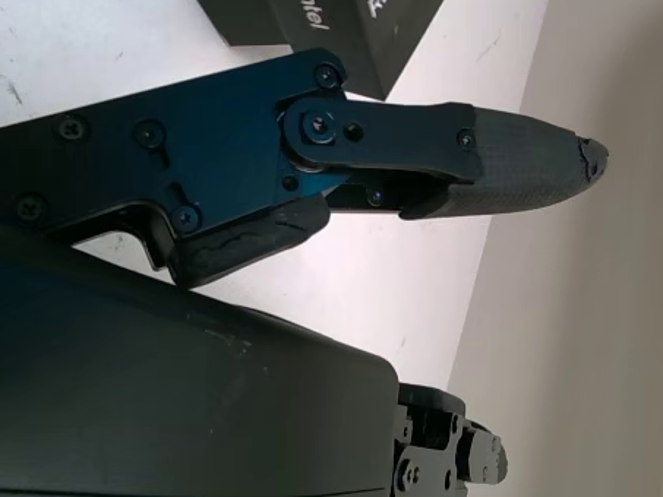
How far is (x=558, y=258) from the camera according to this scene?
0.836 m

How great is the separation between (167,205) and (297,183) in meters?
0.020

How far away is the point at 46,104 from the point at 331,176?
5.64 inches

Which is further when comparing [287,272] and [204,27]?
[287,272]

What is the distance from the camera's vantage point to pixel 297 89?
90mm

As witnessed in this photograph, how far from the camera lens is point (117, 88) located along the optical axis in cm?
21.4

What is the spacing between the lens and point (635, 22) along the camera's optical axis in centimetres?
97.7

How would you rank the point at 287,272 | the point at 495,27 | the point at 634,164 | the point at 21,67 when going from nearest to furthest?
1. the point at 21,67
2. the point at 287,272
3. the point at 495,27
4. the point at 634,164

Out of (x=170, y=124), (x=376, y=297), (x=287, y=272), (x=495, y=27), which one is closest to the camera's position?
(x=170, y=124)

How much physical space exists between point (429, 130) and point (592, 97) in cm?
99.1

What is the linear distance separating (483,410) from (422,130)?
0.756 metres

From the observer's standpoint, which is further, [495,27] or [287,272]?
[495,27]

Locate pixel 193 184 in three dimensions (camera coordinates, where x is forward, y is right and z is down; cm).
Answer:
(8.1, -1.9, -0.9)

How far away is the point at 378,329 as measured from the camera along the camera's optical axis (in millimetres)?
502

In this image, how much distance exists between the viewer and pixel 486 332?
2.695ft

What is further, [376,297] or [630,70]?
[630,70]

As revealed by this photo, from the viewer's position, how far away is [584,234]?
84.0 centimetres

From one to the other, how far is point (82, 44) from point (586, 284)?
76.8 cm

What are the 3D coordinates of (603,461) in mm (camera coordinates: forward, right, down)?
(713, 339, 265)

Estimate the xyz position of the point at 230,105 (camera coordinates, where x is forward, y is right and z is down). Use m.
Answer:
(0.085, -0.015, -0.021)

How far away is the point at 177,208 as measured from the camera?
8.0 centimetres

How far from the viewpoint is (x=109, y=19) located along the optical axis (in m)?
0.206
